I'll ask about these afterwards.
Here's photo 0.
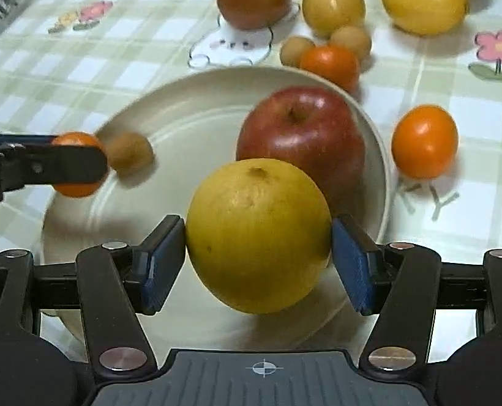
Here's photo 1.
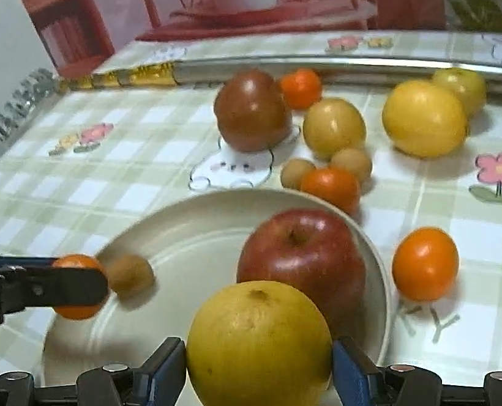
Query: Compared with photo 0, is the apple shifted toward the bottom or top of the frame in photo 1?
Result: Bottom.
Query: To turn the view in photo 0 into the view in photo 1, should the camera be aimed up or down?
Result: Up.
